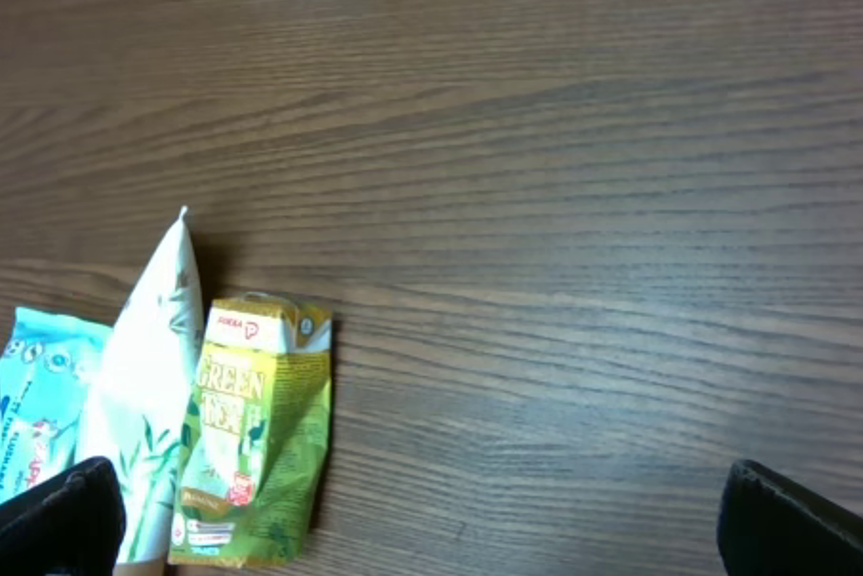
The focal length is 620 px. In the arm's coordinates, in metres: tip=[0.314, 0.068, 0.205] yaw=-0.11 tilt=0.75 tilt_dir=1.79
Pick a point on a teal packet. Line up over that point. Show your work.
Teal packet: pixel (48, 365)
Spot straight below the gripper: (546, 456)
Error right in the picture ≈ -0.285 m
Error up in the picture ≈ 0.046 m
Picture right, in the arm's axes = (cos(yaw), sin(yaw)) = (cos(-0.11), sin(-0.11)) = (0.994, -0.110)
Picture up, in the arm's axes = (-sin(yaw), cos(yaw)) = (0.110, 0.994)
Move = error right × picture right + error up × picture up = -0.285 × (0.994, -0.110) + 0.046 × (0.110, 0.994) = (-0.278, 0.077) m
Target = tip + move = (0.314, 0.068) + (-0.278, 0.077) = (0.036, 0.145) m
Length of the move = √((-0.278)² + 0.077²) = 0.288 m
Lined up already (within 0.02 m)? 0.288 ≥ 0.02, so no
